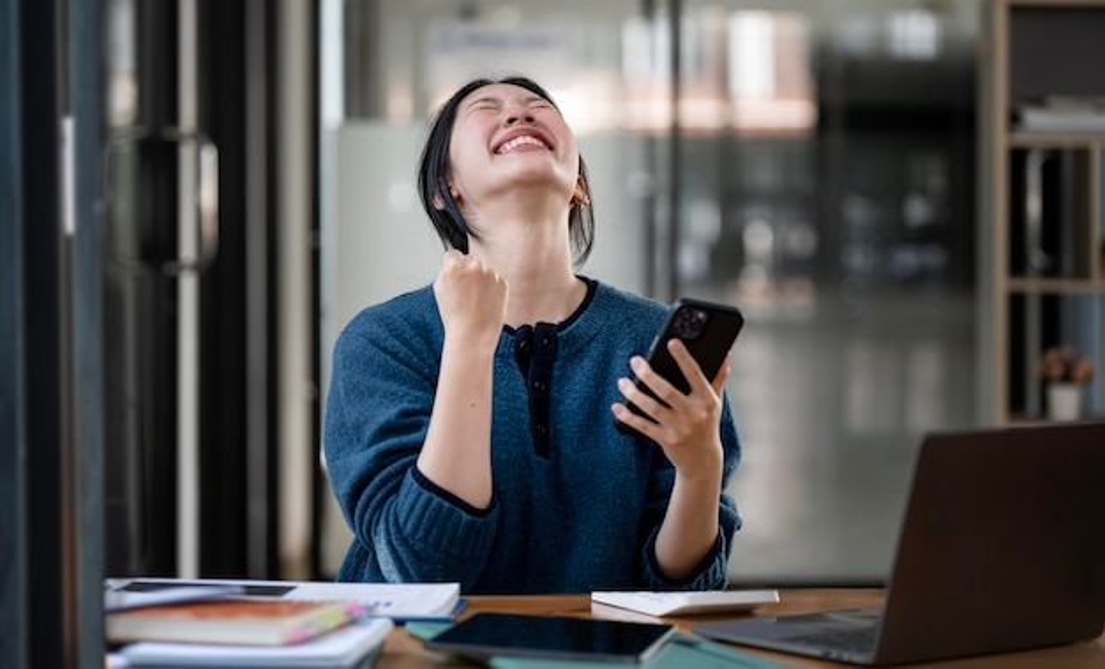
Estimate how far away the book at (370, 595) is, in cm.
156.1
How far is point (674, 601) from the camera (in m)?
1.619
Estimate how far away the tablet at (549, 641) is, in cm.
138.1
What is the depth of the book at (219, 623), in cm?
126.2
